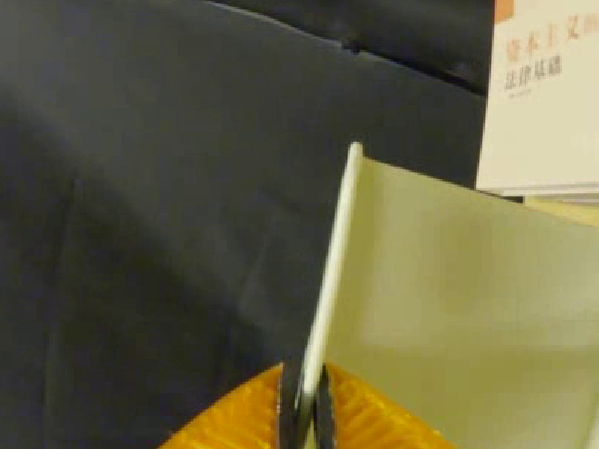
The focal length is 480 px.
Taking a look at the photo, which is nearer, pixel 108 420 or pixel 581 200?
pixel 581 200

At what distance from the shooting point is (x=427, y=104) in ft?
2.564

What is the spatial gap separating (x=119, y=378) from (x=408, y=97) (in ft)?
2.557

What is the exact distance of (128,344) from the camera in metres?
0.798

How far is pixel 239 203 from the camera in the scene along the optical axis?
77.7cm

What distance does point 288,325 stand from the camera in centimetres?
82.9

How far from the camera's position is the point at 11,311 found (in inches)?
29.36

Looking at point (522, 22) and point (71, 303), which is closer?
point (522, 22)

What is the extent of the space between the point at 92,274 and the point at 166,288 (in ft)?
0.437

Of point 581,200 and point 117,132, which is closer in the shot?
point 581,200

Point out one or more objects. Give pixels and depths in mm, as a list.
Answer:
- black cloth (21, 233): 739 mm

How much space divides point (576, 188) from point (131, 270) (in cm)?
68.8

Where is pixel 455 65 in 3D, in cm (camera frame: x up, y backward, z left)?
(29.3, -71.5, -25.8)

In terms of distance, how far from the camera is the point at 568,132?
14.32 inches

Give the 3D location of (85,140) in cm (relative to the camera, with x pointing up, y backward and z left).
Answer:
(15.0, -72.6, 35.7)

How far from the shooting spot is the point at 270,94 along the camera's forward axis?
73.9cm

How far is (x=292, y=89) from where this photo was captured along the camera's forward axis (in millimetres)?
742

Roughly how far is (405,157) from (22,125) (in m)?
0.668
